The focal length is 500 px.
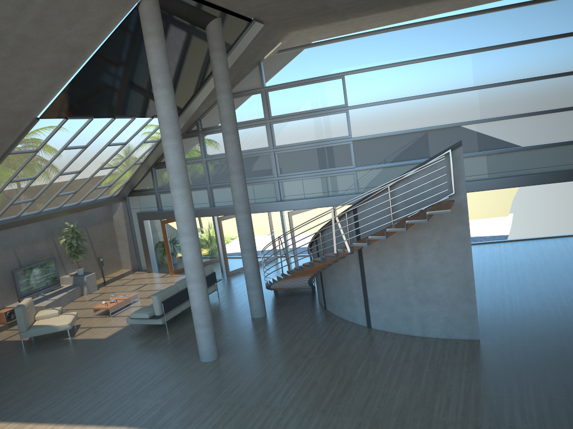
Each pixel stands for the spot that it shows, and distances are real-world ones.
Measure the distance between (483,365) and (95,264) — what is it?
14.6 meters

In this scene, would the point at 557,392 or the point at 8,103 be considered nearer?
the point at 557,392

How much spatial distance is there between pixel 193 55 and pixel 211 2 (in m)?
1.77

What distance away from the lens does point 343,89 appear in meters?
14.2

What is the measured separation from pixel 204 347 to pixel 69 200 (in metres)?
8.40

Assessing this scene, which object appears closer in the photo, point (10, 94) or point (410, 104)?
point (10, 94)

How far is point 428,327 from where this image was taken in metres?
9.40

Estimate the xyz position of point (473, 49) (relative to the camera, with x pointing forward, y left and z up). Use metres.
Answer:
(13.18, -4.97, 4.39)

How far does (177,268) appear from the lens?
17647 millimetres

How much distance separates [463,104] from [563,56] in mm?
2679

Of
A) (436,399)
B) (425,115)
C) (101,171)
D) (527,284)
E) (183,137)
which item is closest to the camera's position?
(436,399)

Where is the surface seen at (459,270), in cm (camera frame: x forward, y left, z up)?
(893, -312, -101)

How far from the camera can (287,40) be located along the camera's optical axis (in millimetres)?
14727

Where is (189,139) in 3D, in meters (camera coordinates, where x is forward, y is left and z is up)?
(16.54, 3.22, 2.49)

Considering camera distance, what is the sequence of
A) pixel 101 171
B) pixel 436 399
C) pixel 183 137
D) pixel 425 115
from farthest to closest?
pixel 183 137
pixel 101 171
pixel 425 115
pixel 436 399

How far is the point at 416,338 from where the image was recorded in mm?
9476

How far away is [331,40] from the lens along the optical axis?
14020 mm

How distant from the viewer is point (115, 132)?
13076 millimetres

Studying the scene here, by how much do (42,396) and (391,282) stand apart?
22.8 feet

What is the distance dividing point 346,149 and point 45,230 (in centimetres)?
1026

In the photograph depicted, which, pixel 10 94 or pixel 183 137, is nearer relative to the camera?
pixel 10 94

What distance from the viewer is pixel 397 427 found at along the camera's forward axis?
6.76 meters

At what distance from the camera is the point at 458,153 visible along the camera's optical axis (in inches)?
338
